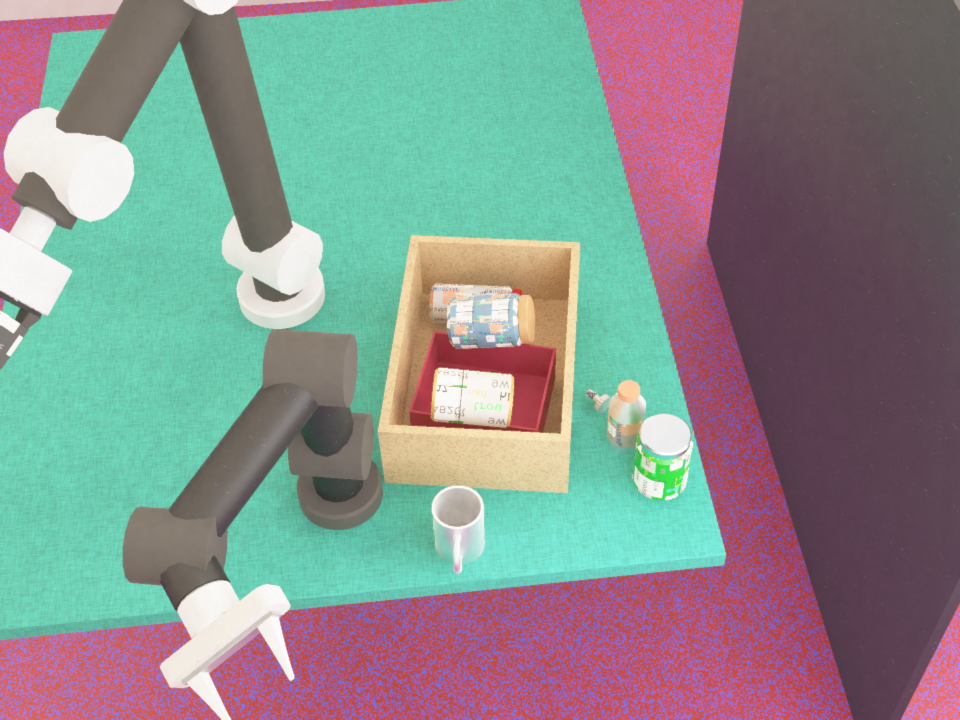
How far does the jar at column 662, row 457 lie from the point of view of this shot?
roughly 175 cm
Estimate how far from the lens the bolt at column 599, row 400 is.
roughly 191 cm
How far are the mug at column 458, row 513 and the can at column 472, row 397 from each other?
roughly 16 cm
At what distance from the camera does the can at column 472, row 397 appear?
roughly 178 cm
